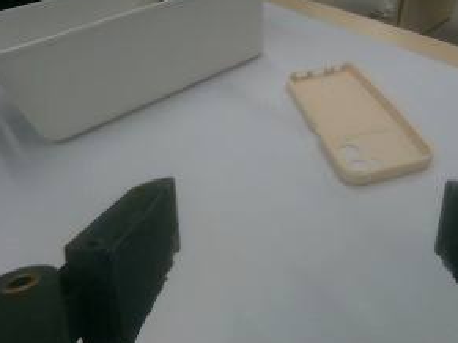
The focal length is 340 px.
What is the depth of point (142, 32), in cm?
31.1
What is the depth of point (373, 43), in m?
0.440
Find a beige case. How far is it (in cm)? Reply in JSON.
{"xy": [359, 125], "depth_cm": 32.5}
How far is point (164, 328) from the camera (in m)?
0.202
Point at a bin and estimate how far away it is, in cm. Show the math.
Pixel: (132, 55)
Opposite edges: (0, 83), (261, 17)
Size in pixels = sqrt((261 - 0)^2 + (83 - 17)^2) = 269 px
Physical size ≈ 25.7 cm
Depth = focal length * physical size / size in pixels = 340 * 25.7 / 269 = 32.5 cm
